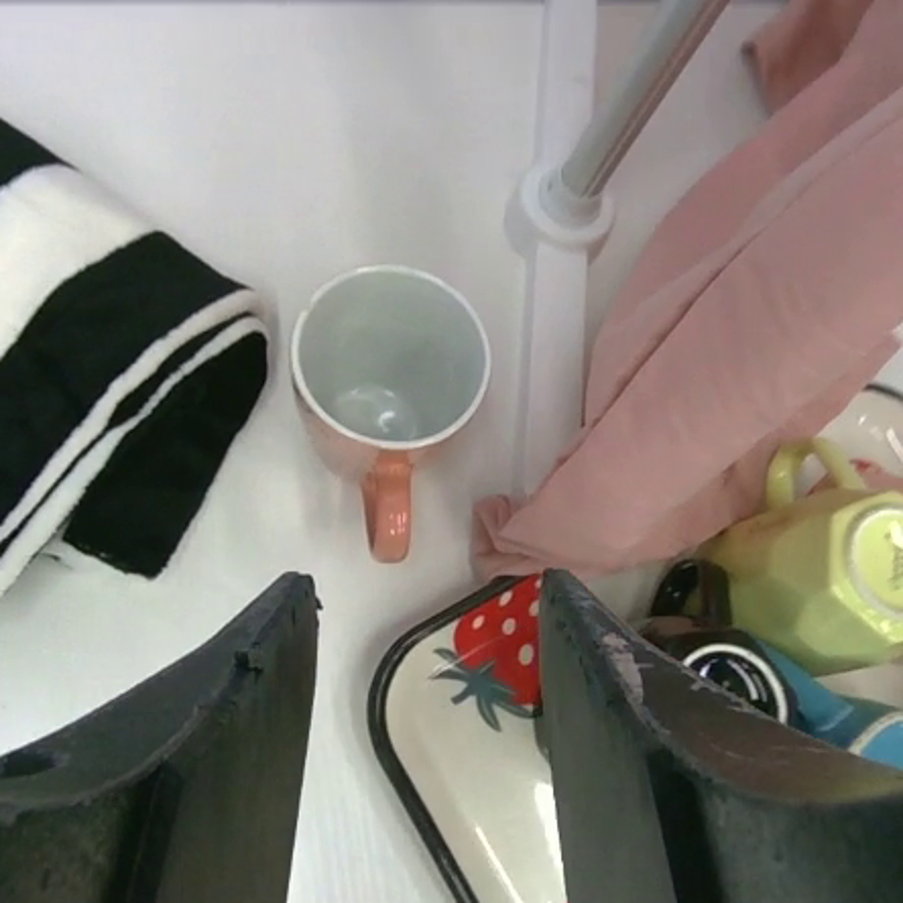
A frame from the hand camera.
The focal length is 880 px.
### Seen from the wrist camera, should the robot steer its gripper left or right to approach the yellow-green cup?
right

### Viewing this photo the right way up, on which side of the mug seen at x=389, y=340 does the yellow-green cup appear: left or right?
right

